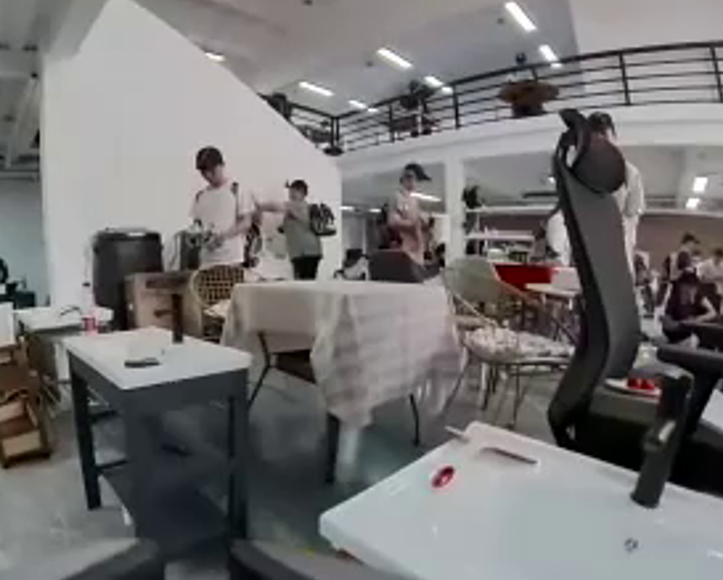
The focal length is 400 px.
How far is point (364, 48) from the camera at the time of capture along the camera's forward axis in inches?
246.08

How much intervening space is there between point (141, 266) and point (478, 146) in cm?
498.0

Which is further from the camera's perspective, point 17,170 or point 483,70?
point 483,70

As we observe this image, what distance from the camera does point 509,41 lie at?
5.887 metres

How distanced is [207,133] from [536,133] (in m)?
4.274

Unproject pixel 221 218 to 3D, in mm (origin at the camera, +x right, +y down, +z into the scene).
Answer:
(-853, -472, 2432)

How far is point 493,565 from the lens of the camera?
38.3cm

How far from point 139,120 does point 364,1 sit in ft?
15.665

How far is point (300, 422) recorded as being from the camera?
71.95 inches

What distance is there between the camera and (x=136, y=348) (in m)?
1.189

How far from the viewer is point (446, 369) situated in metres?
1.657

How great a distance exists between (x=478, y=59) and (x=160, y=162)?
518.1 cm

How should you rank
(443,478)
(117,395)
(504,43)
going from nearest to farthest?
(443,478) < (117,395) < (504,43)

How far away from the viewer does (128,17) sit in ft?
9.634

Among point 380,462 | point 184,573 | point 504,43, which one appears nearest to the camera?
point 184,573

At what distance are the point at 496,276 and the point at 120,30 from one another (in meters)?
3.573

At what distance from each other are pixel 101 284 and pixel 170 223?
91.0 cm

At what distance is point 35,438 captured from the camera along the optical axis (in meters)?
1.602

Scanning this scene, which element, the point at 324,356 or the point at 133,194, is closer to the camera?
the point at 324,356

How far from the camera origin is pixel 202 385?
1016mm

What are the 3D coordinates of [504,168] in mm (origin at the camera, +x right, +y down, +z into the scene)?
(2204, -1812, 6387)

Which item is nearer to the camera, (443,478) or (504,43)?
(443,478)

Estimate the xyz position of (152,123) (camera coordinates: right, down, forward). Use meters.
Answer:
(-1.733, -1.569, 3.149)
